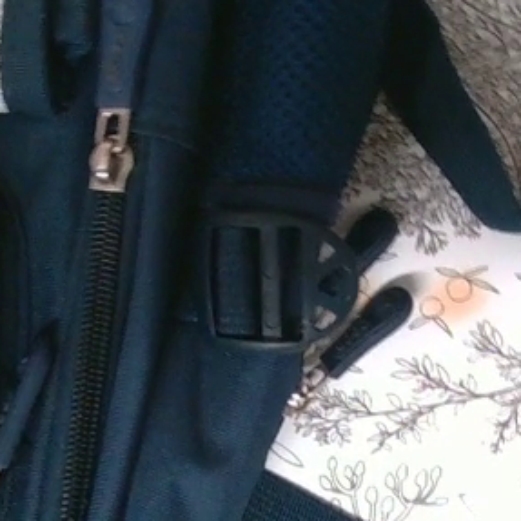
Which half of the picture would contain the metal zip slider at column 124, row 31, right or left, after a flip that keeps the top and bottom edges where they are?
right
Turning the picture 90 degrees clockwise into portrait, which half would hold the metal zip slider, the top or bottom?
top
